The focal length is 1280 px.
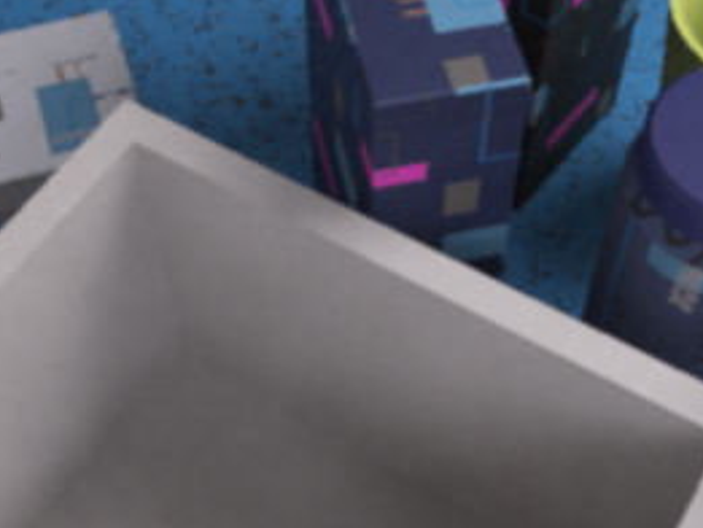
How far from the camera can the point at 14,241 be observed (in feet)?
1.121

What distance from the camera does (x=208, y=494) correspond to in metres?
0.427

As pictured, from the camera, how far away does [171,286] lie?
1.381 feet

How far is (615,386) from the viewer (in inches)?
12.51

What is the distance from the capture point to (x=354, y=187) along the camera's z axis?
14.69 inches

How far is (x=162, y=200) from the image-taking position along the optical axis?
37.8 cm
